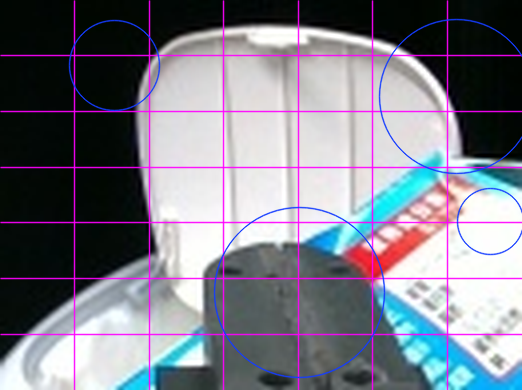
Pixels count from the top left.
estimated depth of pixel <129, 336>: 0.443 m
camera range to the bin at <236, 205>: 0.432 m
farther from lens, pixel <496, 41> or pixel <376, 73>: pixel <496, 41>
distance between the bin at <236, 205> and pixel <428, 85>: 0.118 m
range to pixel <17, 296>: 1.450 m
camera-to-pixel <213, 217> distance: 0.441 m
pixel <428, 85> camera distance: 0.361 m
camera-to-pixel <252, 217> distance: 0.429 m
